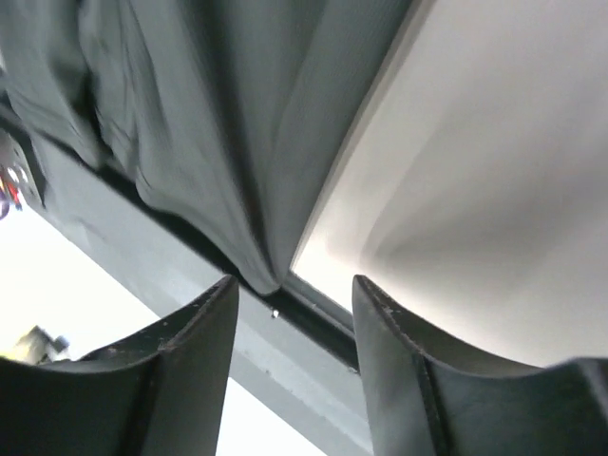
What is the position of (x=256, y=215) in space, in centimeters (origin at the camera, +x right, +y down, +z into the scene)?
(-2.2, -0.7, 17.2)

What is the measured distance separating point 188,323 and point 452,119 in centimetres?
9.1

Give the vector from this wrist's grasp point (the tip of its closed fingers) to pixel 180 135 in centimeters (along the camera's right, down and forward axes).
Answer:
(-5.2, -6.4, 1.9)

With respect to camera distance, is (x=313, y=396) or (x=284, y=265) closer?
(x=284, y=265)

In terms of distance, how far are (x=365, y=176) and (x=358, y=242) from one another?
0.102ft

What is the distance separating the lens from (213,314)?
4.07 inches

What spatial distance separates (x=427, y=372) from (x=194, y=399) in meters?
0.054

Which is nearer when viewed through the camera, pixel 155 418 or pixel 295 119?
pixel 155 418

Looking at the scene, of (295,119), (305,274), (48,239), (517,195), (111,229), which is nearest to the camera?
(517,195)

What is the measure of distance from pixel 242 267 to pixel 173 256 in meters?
0.066

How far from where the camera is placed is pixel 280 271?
0.622 feet

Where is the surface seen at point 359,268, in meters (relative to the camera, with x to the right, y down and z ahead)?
(0.024, 0.016, 0.159)

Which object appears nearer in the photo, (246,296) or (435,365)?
(435,365)

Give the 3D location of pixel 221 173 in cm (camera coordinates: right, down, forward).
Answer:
(-3.6, -2.5, 16.4)

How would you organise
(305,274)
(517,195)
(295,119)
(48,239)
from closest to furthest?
(517,195)
(295,119)
(305,274)
(48,239)

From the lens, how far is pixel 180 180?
0.187 m

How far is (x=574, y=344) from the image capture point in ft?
0.400

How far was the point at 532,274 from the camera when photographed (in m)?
0.117

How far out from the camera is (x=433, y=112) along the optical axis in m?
0.107

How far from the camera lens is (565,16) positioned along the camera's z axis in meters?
0.081

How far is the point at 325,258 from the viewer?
0.554ft

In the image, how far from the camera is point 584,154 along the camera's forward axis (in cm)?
9.2

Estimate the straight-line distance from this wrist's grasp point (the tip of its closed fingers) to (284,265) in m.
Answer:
0.037

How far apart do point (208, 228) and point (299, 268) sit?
5.8 centimetres

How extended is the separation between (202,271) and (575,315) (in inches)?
7.52

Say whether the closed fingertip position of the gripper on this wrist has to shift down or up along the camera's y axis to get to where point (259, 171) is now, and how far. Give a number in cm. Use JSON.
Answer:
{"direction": "up", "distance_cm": 4.5}

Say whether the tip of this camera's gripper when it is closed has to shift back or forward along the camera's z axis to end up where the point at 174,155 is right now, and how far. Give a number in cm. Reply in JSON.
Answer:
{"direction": "forward", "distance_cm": 2.9}
